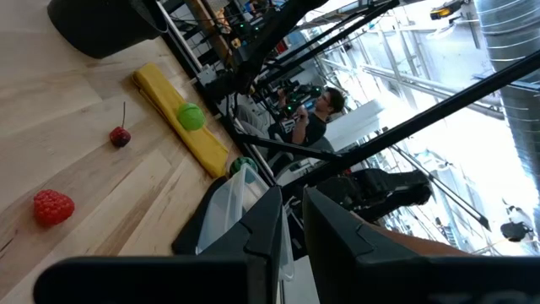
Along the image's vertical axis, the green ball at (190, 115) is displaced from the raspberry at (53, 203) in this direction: up.
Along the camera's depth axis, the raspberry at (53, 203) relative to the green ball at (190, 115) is closer.
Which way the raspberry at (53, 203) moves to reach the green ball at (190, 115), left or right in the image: right.
